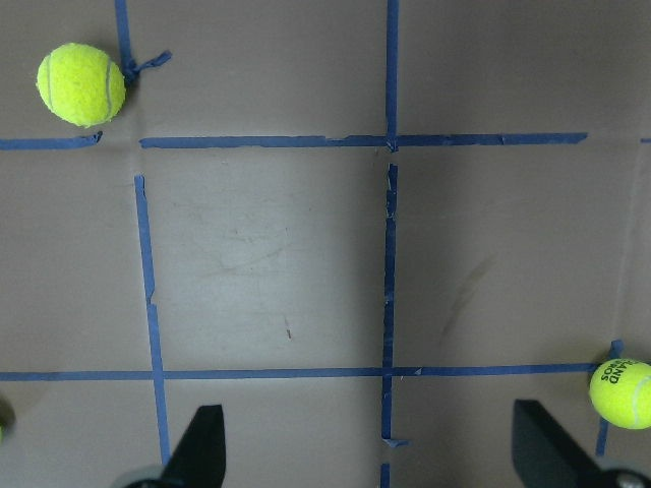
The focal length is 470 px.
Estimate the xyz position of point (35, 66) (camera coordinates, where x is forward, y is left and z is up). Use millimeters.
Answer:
(421, 265, 159)

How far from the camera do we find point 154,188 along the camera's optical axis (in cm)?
44.9

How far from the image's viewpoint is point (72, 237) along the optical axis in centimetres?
45.9

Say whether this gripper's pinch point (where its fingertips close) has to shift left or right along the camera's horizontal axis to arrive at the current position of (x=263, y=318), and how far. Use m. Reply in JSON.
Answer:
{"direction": "left", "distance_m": 0.080}

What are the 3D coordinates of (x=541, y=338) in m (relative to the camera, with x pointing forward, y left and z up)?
(0.492, -0.222, -0.099)

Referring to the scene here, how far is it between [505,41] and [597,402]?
363 mm

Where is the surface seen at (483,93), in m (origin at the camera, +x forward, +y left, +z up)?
(0.433, -0.141, 0.138)

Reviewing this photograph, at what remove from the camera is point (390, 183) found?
17.77 inches

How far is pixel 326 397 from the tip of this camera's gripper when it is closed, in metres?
0.360

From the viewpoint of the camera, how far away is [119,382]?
0.497 meters

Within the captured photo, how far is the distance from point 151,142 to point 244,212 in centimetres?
10.7

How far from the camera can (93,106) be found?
380 millimetres

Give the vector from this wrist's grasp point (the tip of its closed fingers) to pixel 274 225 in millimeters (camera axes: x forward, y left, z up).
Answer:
(299, 66, 76)

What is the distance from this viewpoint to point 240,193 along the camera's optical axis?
452 millimetres

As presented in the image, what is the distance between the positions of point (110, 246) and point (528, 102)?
42.2 cm

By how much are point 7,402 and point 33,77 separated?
0.338 meters

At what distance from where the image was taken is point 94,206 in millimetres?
452

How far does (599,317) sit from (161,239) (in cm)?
45.4

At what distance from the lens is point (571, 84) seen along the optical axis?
1.416ft

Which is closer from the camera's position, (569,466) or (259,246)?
(569,466)

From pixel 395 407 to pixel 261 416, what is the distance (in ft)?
0.473

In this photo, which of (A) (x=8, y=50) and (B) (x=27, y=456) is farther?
(B) (x=27, y=456)

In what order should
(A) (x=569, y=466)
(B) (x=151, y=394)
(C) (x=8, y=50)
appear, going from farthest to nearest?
(B) (x=151, y=394) → (C) (x=8, y=50) → (A) (x=569, y=466)

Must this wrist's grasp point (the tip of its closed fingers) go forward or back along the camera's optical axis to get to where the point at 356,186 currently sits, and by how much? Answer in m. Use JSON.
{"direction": "forward", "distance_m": 0.291}

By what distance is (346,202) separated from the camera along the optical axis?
17.91 inches

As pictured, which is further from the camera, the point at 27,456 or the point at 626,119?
the point at 27,456

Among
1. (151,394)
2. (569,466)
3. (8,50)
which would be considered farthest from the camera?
(151,394)
